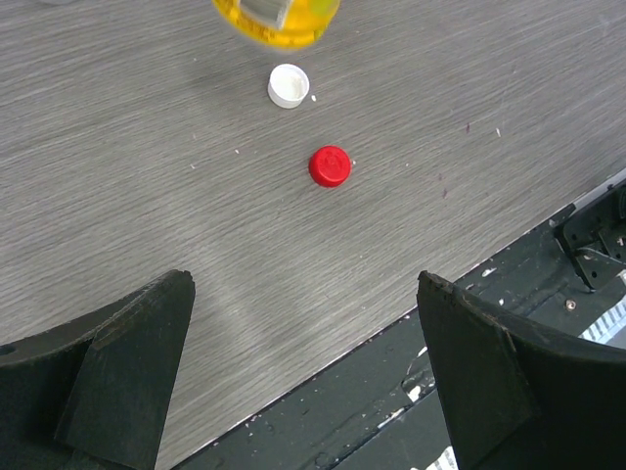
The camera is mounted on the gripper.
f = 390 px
Report the depth value at the surface at (473,432). -> around 9.9 centimeters
I want to know how far the surface at (265,213) is from the surface at (593,19). -> around 45.4 centimeters
How long would a straight line from the surface at (576,98) to the surface at (473,432) be? -> around 44.0 centimeters
the surface at (265,213) vs the surface at (576,98), which is further away -> the surface at (576,98)
Depth reading at the surface at (593,19)? -> around 43.9 centimeters
Need depth of the surface at (352,238) from the camera. -> around 30.3 centimeters
